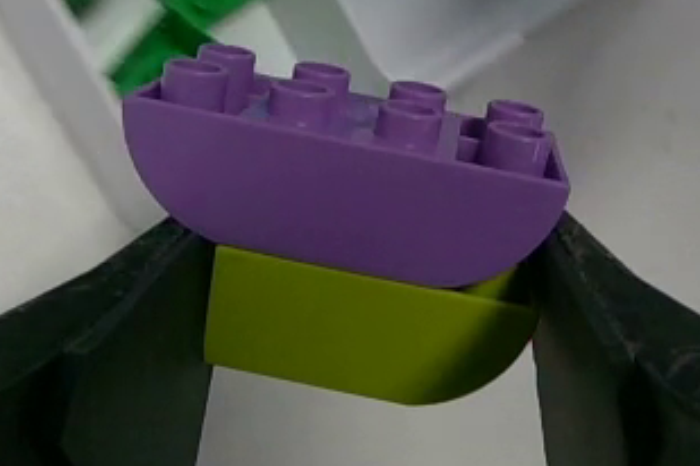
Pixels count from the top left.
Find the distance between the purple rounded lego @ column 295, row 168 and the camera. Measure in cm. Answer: About 12.4 cm
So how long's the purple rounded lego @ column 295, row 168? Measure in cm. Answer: About 6.2 cm
